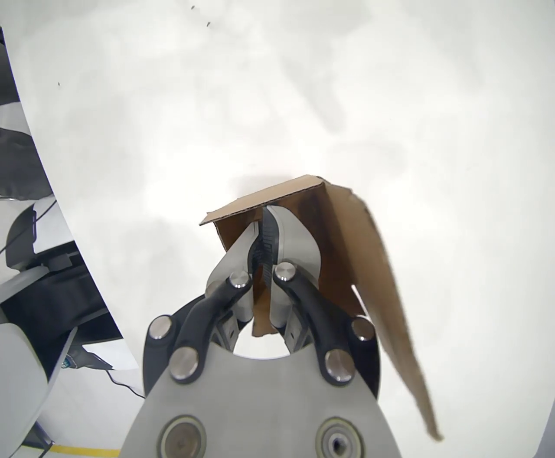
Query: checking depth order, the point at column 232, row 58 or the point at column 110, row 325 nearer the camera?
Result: The point at column 232, row 58.
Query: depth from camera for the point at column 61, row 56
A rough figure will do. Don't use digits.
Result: Twenty-two centimetres.
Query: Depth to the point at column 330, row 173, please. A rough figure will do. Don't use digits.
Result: Twenty-one centimetres.
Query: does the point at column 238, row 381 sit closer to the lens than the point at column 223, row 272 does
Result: Yes.
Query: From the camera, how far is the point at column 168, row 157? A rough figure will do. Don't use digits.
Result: Twenty-three centimetres.
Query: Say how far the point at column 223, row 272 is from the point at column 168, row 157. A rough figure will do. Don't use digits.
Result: Nineteen centimetres.
